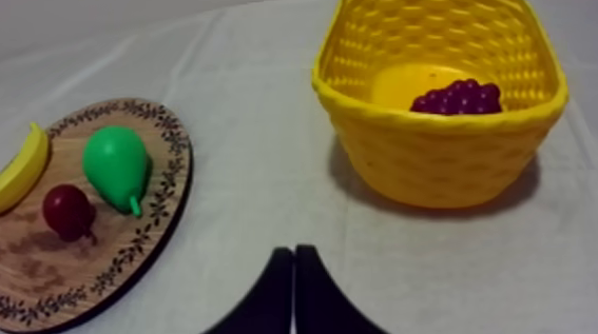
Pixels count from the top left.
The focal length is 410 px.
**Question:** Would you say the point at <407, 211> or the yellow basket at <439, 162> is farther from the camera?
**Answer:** That would be the point at <407, 211>.

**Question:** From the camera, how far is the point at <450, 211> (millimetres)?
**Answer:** Looks like 305 millimetres.

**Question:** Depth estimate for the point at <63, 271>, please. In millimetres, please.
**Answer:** I'd estimate 321 millimetres.

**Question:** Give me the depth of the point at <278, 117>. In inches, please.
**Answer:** Close to 16.3 inches.

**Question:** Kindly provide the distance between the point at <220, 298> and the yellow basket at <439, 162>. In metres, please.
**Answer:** 0.181 metres

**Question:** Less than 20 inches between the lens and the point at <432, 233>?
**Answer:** Yes.

